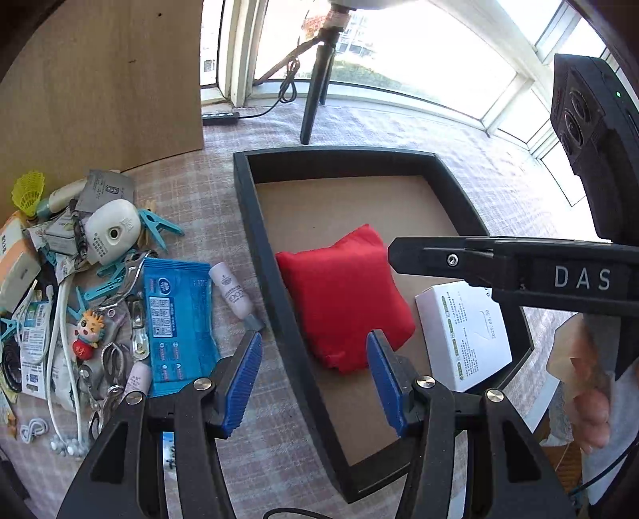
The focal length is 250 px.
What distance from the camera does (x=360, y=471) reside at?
154 millimetres

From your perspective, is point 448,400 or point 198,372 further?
point 198,372

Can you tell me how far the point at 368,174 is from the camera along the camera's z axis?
0.314 m

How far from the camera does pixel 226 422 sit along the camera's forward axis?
2.43 inches

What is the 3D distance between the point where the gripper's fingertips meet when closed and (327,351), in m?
0.063

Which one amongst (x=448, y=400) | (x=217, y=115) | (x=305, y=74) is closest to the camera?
(x=448, y=400)

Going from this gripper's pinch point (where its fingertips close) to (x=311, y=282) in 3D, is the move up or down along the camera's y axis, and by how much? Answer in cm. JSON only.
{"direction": "up", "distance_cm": 2.6}

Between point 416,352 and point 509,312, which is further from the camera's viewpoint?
point 509,312

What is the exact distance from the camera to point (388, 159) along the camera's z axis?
1.000 feet

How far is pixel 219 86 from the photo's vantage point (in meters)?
0.301

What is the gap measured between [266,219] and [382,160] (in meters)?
0.180

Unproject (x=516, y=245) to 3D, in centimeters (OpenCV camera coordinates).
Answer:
(7.4, -0.9, 6.8)

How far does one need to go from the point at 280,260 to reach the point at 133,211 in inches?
5.77

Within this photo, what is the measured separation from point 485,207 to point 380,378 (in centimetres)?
45.7

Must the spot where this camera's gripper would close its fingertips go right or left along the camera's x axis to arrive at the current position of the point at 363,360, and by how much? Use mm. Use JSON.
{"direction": "right", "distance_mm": 39}

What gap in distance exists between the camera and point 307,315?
189 mm

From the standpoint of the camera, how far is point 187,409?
6.0 cm

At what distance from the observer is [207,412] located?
6.4 centimetres

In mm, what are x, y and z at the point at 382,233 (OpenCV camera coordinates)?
(77, -44, 278)

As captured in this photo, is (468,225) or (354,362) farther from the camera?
(468,225)

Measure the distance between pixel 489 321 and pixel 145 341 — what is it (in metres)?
0.339

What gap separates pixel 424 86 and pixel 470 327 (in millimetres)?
606

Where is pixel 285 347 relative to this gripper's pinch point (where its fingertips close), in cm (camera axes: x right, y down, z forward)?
(-2.2, 2.0, 4.0)

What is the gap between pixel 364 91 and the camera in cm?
42.1

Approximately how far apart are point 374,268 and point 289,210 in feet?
0.375

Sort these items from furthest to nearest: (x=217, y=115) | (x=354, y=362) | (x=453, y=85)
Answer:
(x=453, y=85) → (x=217, y=115) → (x=354, y=362)

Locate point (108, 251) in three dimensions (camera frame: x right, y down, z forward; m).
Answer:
(-0.179, -0.017, 0.155)
